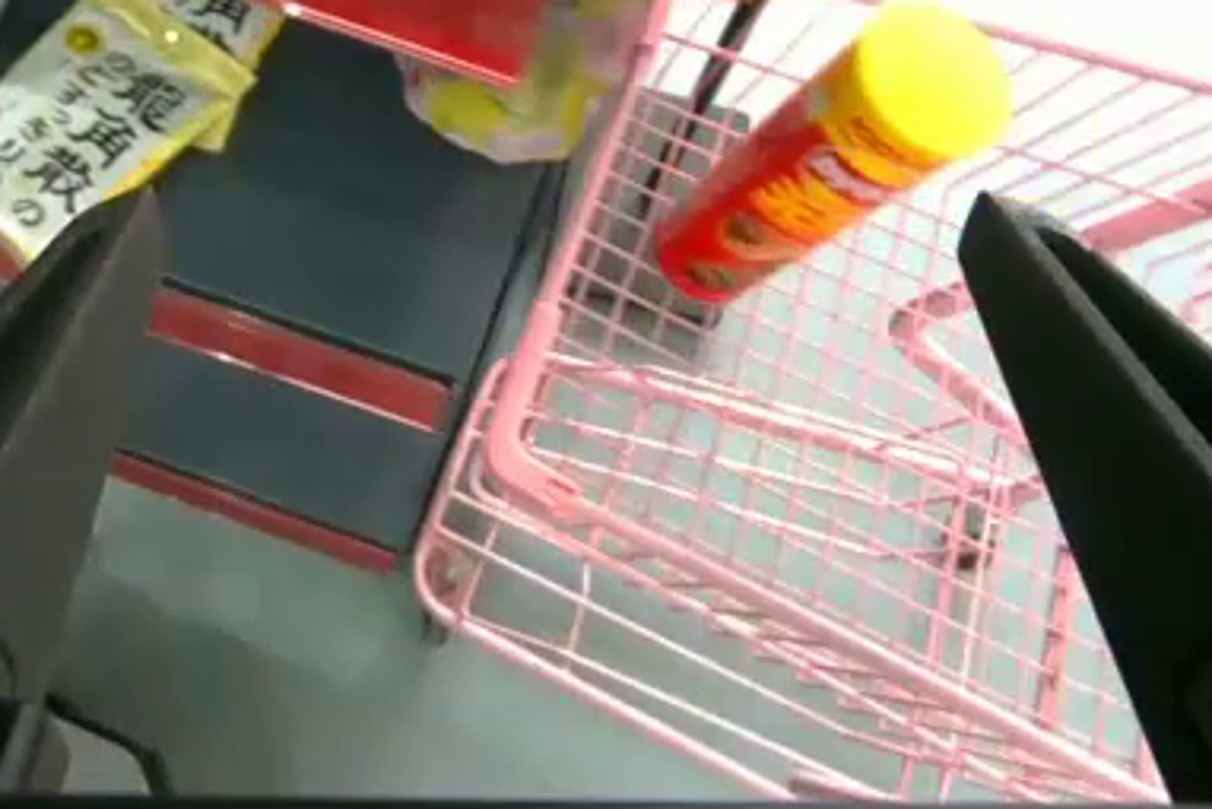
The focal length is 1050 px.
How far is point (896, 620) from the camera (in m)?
1.150
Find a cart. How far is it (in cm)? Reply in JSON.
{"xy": [775, 544], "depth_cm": 116.9}
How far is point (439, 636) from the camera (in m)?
1.060
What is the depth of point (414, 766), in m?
1.051
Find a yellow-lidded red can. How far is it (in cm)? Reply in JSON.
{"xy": [902, 106], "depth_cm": 40.9}
